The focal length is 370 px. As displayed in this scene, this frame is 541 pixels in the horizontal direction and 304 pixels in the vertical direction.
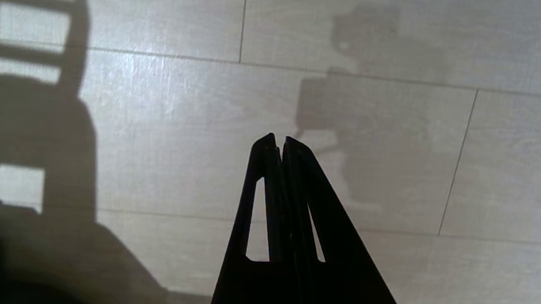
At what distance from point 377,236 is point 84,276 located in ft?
1.291

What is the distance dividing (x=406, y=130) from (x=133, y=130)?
1.074 ft

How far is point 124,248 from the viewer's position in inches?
18.53

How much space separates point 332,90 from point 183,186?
0.215m

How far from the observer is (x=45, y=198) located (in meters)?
0.447

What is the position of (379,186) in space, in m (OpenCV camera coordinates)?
(0.135, 0.043, 0.469)

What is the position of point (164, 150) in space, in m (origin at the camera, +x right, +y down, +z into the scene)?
(-0.129, -0.001, 0.442)

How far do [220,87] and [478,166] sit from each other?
333mm

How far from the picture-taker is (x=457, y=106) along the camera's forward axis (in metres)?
0.449

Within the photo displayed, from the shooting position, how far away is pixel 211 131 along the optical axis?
0.440 meters

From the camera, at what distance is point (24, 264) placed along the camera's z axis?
0.467m

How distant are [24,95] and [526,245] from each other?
66.4cm

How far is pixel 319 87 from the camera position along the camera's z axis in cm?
43.4

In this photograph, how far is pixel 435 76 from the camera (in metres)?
0.439

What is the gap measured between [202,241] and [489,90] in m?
0.397

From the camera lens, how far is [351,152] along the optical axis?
45.6 centimetres

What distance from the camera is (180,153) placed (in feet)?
1.456

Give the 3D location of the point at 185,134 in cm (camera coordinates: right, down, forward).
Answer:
(-10.2, -2.1, 43.9)
